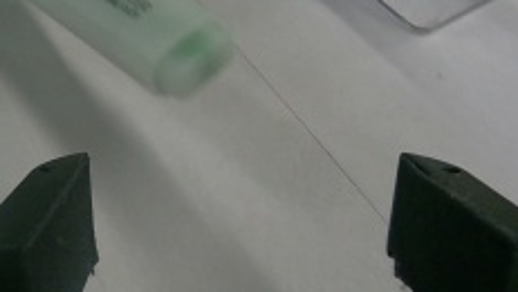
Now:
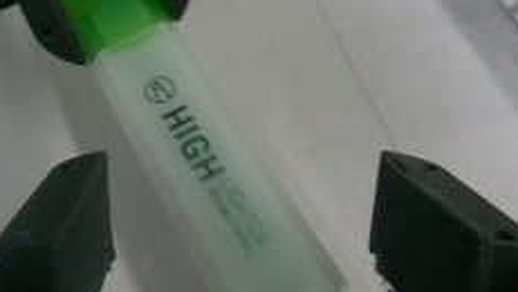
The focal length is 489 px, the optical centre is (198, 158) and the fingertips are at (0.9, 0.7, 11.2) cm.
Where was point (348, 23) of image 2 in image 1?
[224, 11]
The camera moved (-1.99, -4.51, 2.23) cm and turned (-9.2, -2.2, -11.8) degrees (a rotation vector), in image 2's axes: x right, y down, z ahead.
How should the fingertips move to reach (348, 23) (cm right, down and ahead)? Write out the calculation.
Same point in image 1: (224, 11)
Lens distortion: small
Without the rotation = (224, 11) rotated by (9.2, 2.2, 11.8) degrees = (285, -69)
Parallax in y = -69 - 23 = -92 px
Pixels from centre = -69 - 158 = -227 px
Depth = (focal length * move down - pixels from centre * move ahead) / parallax = (489 * (-4.51) - (-227) * 2.23) / (-92) = (-2205.39 - (-506.21)) / (-92) = -1699.18 / (-92) = 18.5 cm
Right of the camera = (x - centre x) * depth / focal length = (348 - 198) * 18.5 / 489 = 5.7 cm
Down from the camera = (y - centre y) * depth / focal length = (23 - 158) * 18.5 / 489 = -5.1 cm
From the fingertips = (right, down, depth) - fingertips = (5.7, -5.1, 18.5) - (0.9, 0.7, 11.2) = (4.8, -5.8, 7.3) cm
Between the fingers? no
